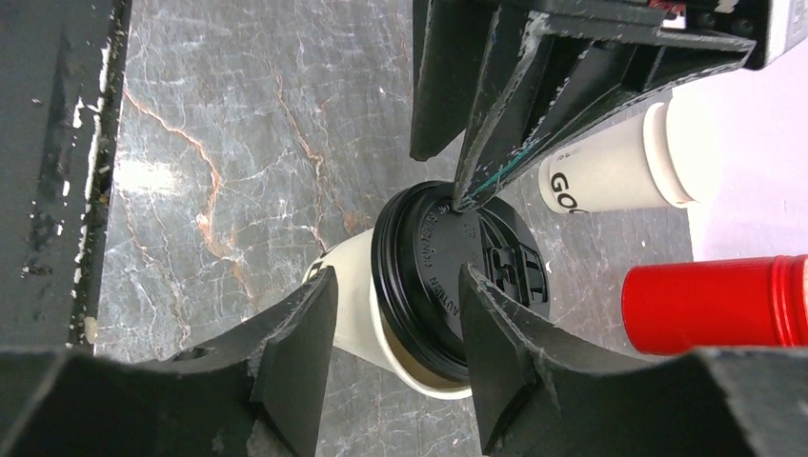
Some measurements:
Switching sharp focus from the cup to the black plastic lid, should the focus distance move nearer or farther? Answer: nearer
To put the cup on the opposite side of the black plastic lid in the camera's view, should it be moved right or left? Answer: left
Starting a slow upward pan at the bottom of the picture, which would a viewer see before the other: the black plastic lid or the cup? Answer: the black plastic lid
In the camera's view, should the gripper head right or left to get from the cup to the black plastic lid? Answer: left
